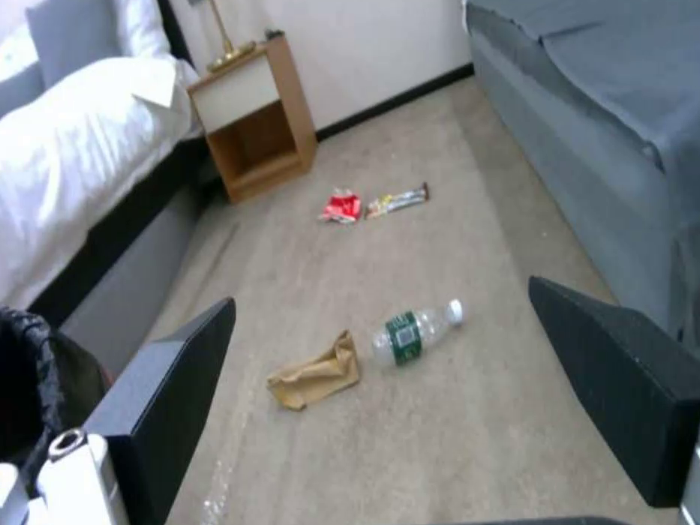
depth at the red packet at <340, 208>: 124.6 centimetres
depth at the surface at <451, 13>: 167.5 centimetres
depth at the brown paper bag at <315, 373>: 72.0 centimetres
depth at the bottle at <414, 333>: 68.4 centimetres
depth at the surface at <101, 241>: 114.0 centimetres
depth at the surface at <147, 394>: 8.0 centimetres
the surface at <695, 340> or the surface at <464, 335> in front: the surface at <695, 340>
